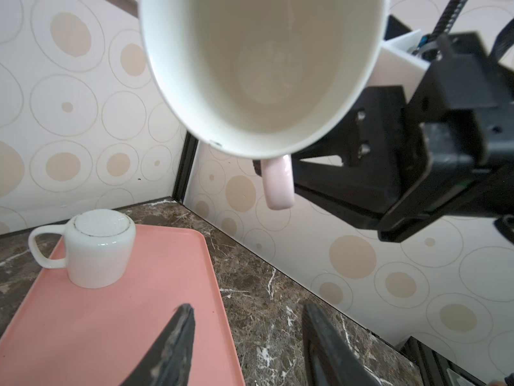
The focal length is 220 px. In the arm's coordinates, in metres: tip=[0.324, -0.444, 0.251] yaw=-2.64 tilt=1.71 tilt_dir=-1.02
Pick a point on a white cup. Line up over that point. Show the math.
White cup: at (97, 234)
Going straight down, the gripper lands at: (246, 318)
Error right in the picture ≈ -0.179 m
Error up in the picture ≈ 0.209 m
Picture right, in the arm's axes = (cos(yaw), sin(yaw)) = (cos(-2.64), sin(-2.64)) = (-0.877, -0.481)
Picture up, in the arm's axes = (-sin(yaw), cos(yaw)) = (0.481, -0.877)
Move = error right × picture right + error up × picture up = -0.179 × (-0.877, -0.481) + 0.209 × (0.481, -0.877) = (0.258, -0.097) m
Goal = tip + move = (0.324, -0.444) + (0.258, -0.097) = (0.582, -0.541) m
Distance to move = √(0.258² + (-0.097)²) = 0.276 m
Lined up already (within 0.02 m)? 0.276 ≥ 0.02, so no
